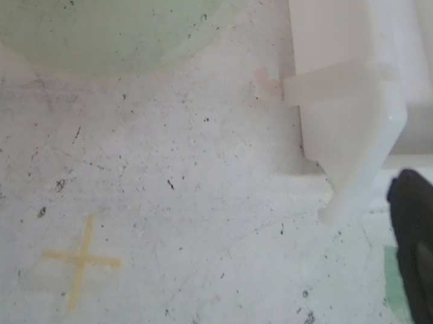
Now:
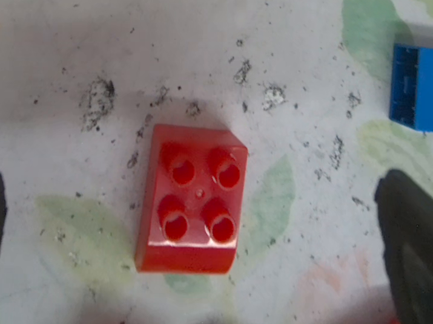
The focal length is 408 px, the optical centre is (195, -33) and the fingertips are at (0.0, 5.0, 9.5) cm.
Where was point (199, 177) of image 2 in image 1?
out of view
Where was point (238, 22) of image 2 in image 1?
[304, 273]
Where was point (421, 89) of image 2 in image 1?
out of view
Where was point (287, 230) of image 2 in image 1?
out of view
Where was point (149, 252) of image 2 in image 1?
out of view
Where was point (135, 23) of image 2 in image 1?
[224, 268]
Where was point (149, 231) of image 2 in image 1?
out of view
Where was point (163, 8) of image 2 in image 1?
[247, 256]
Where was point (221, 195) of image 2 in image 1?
out of view
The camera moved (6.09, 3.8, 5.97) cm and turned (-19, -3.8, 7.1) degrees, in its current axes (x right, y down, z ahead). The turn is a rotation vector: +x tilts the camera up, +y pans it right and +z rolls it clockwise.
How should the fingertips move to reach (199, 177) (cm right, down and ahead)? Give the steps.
In image 1: out of view, so can't triangulate
Estimated depth ≈ 13.5 cm
Right of the camera ≈ 0.2 cm
Down from the camera ≈ 6.5 cm
Offset = (right, down, depth) - fingertips = (0.2, 6.5, 13.5) - (0.0, 5.0, 9.5) = (0.2, 1.5, 4.0) cm
Between the fingers? no
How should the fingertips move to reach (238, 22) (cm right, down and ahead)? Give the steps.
In image 1: (304, 273)
Lens distortion: small
With the camera's turn undone = (304, 273) rotated by (19, 3.8, -7.1) degrees = (338, 88)
Shift in x = 338 - 238 = 100 px
Pixels from centre = 338 - 195 = 143 px
Depth = (focal length · move right - pixels from centre · move ahead) / shift = (408 · 6.09 - 143 · 5.97) / 100 = (2484.72 - 853.71) / 100 = 1631.01 / 100 = 16.3 cm
Right of the camera = (x - centre x) · depth / focal length = (238 - 195) · 16.3 / 408 = 1.7 cm
Down from the camera = (y - centre y) · depth / focal length = (22 - (-33)) · 16.3 / 408 = 2.2 cm
Offset = (right, down, depth) - fingertips = (1.7, 2.2, 16.3) - (0.0, 5.0, 9.5) = (1.7, -2.8, 6.8) cm
Between the fingers? no
